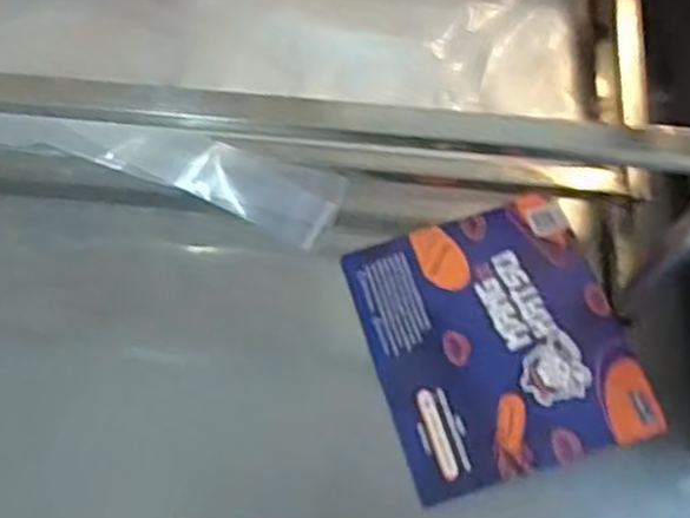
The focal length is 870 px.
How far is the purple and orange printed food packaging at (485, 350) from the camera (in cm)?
58.1
